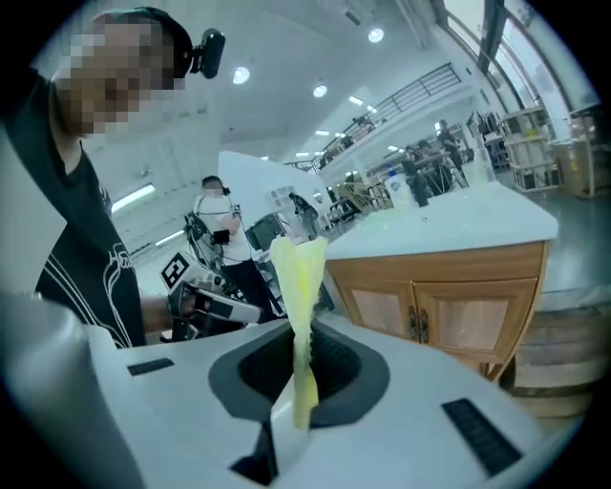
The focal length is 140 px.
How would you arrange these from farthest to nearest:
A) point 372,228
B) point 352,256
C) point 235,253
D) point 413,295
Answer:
point 235,253, point 372,228, point 352,256, point 413,295

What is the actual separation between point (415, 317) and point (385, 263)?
0.644 feet

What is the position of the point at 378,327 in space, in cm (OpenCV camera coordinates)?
(28.0, 30.2, 47.6)

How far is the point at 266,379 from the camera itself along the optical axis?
0.065 metres

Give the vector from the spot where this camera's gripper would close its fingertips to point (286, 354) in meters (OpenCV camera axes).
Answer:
(-0.005, 0.019, -0.022)

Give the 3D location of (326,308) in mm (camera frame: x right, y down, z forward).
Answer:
(213, 616, 1384)

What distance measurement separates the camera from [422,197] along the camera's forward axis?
1.449ft

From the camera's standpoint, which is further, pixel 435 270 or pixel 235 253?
pixel 235 253

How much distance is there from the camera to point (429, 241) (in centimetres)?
23.7

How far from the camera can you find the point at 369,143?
4.683 m

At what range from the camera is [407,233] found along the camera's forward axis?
0.317 m

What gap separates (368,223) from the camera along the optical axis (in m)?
0.604

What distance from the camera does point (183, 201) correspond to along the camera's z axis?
3.004m

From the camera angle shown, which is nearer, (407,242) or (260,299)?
(407,242)

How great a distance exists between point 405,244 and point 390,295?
0.182 m

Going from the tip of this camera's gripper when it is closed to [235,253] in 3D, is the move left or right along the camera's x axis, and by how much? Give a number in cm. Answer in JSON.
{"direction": "left", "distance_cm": 58.3}

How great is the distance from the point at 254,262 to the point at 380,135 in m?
6.200

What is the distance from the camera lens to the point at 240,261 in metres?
1.200

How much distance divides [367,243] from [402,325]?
0.980 ft

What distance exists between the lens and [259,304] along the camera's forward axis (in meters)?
1.428

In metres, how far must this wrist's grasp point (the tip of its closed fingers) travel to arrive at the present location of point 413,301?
0.380

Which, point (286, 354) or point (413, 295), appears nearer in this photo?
point (286, 354)

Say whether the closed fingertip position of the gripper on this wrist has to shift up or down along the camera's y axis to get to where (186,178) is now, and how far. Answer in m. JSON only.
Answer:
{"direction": "up", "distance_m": 1.575}

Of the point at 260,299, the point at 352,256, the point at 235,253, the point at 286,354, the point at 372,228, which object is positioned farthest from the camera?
the point at 260,299

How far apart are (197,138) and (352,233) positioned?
274.1cm

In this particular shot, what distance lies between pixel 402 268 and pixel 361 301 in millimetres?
231

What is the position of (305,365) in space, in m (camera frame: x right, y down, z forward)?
(0.000, 0.089, 0.092)
